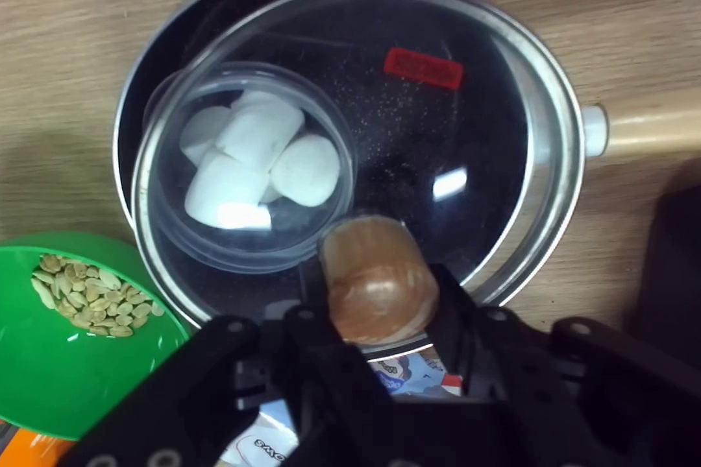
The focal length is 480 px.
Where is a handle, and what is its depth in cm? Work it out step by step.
Position in the image: (657, 124)
Edge pixels: (642, 97), (648, 153)
Size in pixels = √((648 − 642)² + (153 − 97)²) = 56 px
Real size ≈ 2.3 cm
Distance from the camera = focal length × real size / size in pixels = 480 × 2.3 / 56 = 19.7 cm
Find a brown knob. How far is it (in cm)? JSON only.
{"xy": [381, 295], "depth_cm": 14.8}
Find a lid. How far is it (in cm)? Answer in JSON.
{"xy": [400, 162], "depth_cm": 19.9}
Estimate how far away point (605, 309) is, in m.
0.33
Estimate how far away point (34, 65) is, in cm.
24.7
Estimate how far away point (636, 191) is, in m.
0.28
